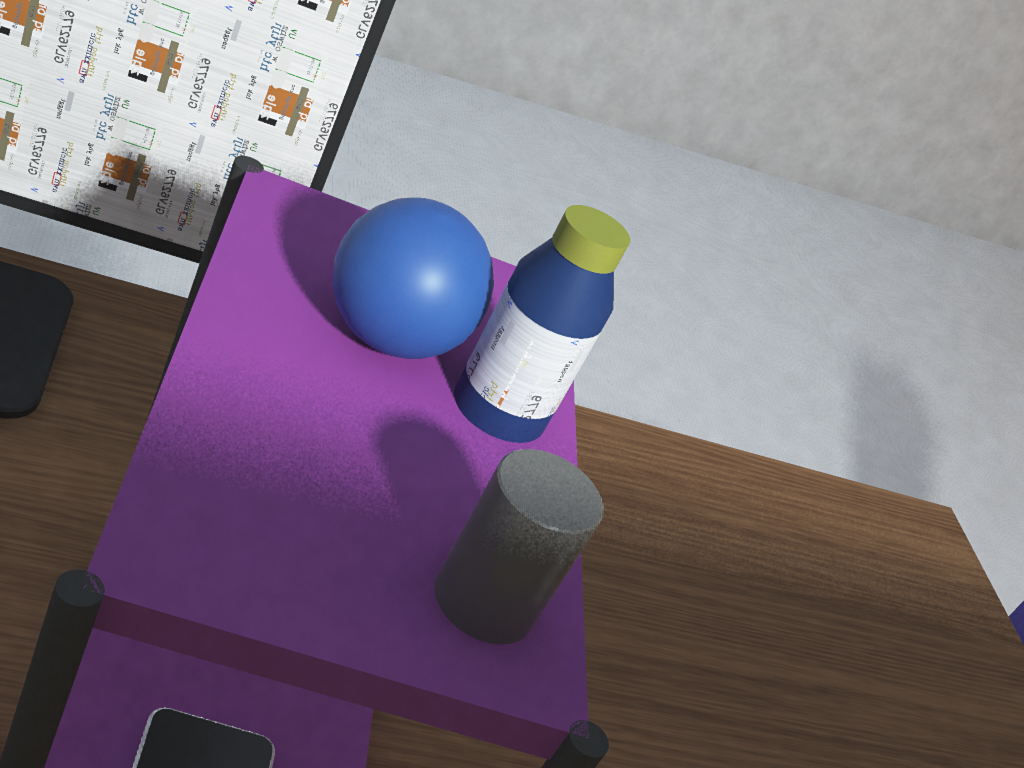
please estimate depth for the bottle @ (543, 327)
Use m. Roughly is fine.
0.54
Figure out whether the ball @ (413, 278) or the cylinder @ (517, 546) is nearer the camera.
cylinder
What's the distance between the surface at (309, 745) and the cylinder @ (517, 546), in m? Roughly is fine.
0.39
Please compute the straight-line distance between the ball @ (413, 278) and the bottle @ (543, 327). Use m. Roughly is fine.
0.06
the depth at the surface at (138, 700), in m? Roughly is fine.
0.75
